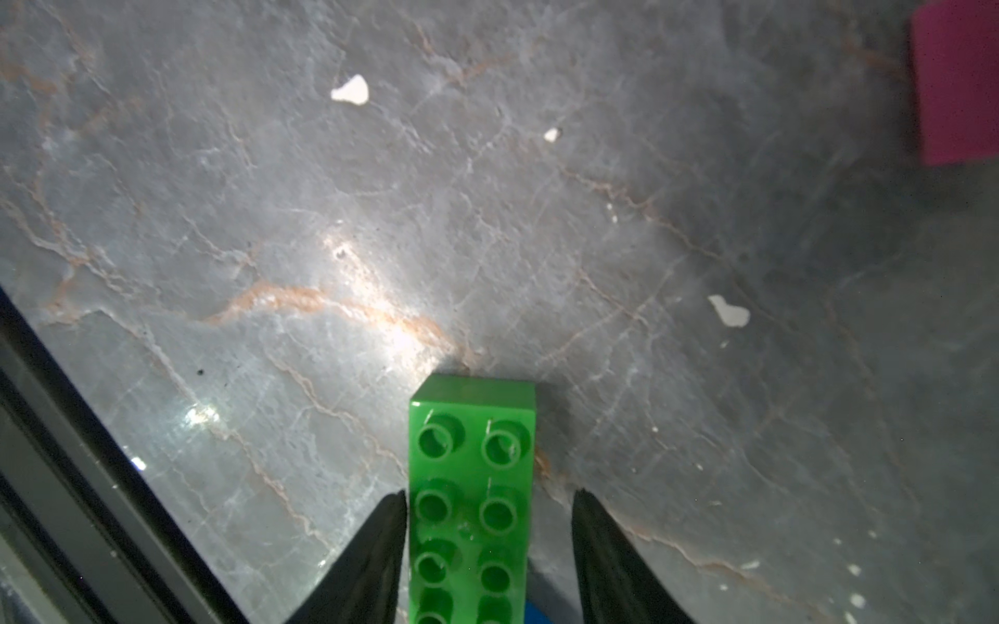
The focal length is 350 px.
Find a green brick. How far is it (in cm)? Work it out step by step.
Position in the image: (470, 417)
Endpoints: (410, 499), (530, 500)
Apparent size = sqrt((530 - 410)^2 + (500 - 499)^2) = 120 px
Physical size ≈ 3.0 cm
Depth = focal length * physical size / apparent size = 350 * 3.0 / 120 = 8.8 cm
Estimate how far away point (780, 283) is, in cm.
9.1
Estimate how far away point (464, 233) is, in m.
0.098
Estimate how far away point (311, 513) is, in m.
0.117
